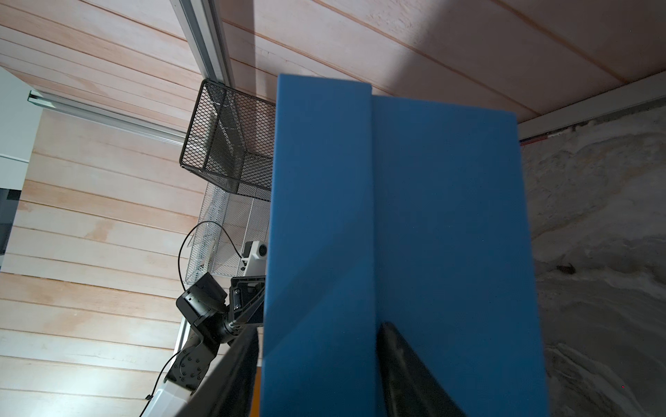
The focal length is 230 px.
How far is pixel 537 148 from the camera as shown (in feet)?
0.839

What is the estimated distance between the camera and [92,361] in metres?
0.617

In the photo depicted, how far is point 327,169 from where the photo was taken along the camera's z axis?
0.089m

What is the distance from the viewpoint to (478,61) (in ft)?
0.790

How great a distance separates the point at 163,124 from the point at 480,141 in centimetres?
72.8

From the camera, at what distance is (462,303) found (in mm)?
93

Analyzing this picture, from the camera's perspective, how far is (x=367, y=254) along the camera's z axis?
0.085 m

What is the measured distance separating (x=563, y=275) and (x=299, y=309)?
265 mm

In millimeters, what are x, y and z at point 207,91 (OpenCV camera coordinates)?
(-146, -137, 303)

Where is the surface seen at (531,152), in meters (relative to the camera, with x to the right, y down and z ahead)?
(0.238, -0.055, 0.262)

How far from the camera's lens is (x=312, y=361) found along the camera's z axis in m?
0.076

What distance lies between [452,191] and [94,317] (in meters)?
0.880

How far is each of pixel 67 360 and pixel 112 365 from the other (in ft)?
0.338

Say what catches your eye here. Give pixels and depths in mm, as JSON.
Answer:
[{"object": "blue box", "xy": [432, 217], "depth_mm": 99}]

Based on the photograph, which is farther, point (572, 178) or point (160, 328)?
point (160, 328)

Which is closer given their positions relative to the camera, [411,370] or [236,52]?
[411,370]

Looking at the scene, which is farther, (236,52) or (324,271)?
(236,52)

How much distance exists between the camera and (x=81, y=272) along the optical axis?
2.013 feet
